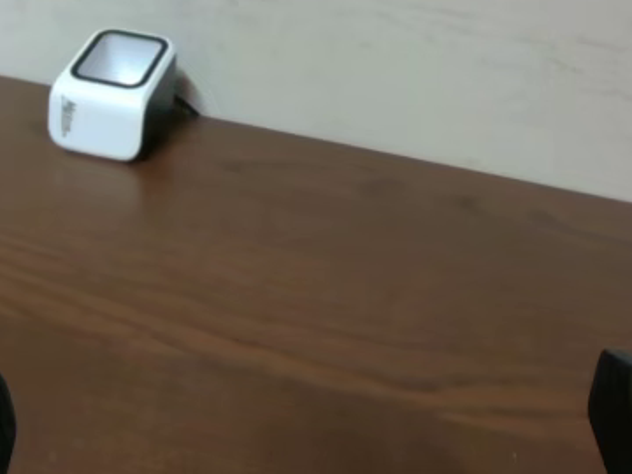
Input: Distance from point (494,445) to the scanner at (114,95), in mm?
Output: 382
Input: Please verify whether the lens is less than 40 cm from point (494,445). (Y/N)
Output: Y
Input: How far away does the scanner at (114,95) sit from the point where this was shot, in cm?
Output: 46.7
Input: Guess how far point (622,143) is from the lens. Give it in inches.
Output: 22.0
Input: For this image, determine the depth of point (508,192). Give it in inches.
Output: 22.3
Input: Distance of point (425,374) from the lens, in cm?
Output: 34.4
